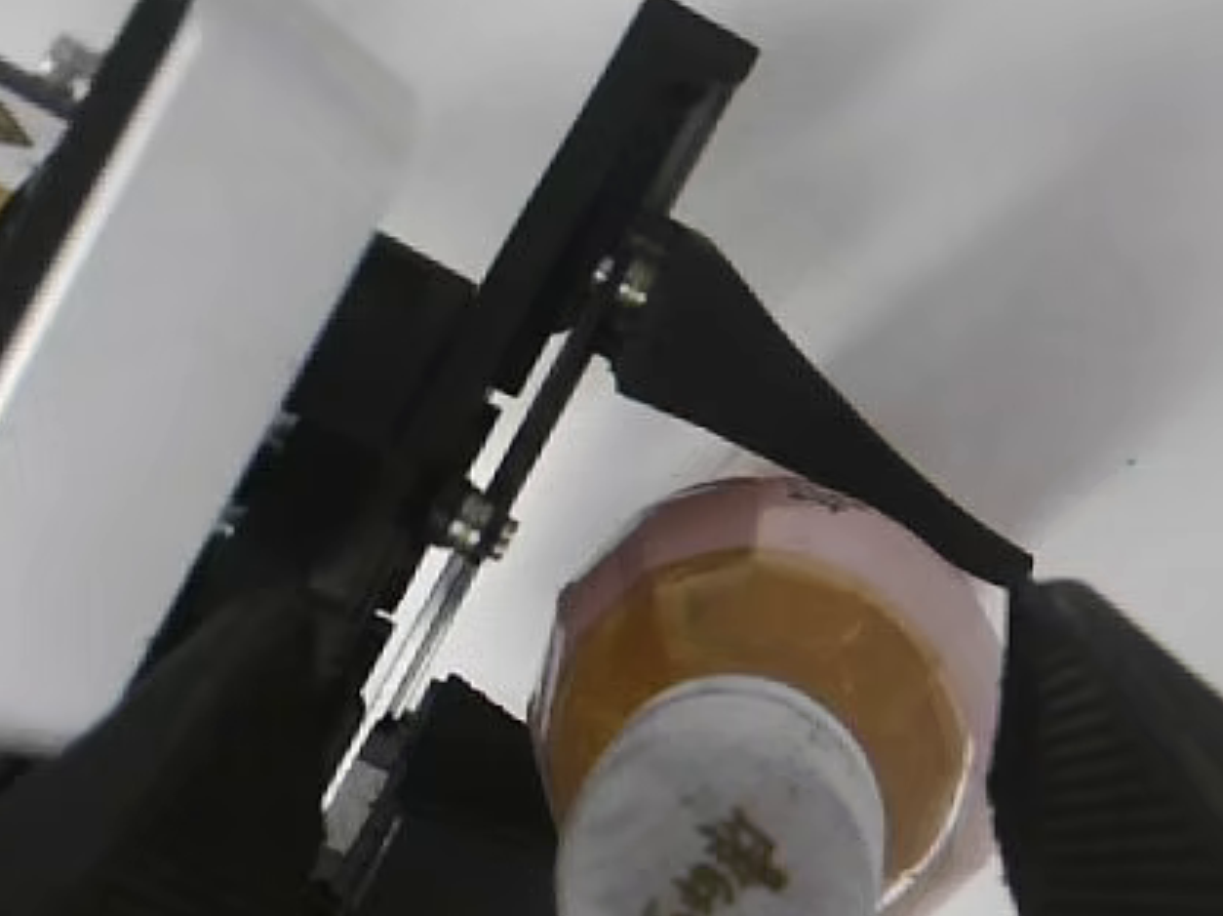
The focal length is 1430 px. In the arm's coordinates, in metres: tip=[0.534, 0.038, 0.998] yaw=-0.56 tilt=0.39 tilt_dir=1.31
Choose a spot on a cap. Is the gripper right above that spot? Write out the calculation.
Cap: pixel (715, 891)
Going straight down, the gripper lands at: (703, 593)
Gap right in the picture ≈ 0.004 m
Gap up in the picture ≈ -0.019 m
Picture right, in the arm's axes = (cos(yaw), sin(yaw)) = (cos(-0.56), sin(-0.56)) = (0.847, -0.531)
Picture up, in the arm's axes = (-sin(yaw), cos(yaw)) = (0.531, 0.847)
Move = gap right × picture right + gap up × picture up = 0.004 × (0.847, -0.531) + (-0.019) × (0.531, 0.847) = (-0.007, -0.018) m
Goal = tip + move = (0.534, 0.038) + (-0.007, -0.018) = (0.527, 0.020) m
Distance to move = √((-0.007)² + (-0.018)²) = 0.019 m
Lined up (within 0.02 m)? 0.019 < 0.02, so yes
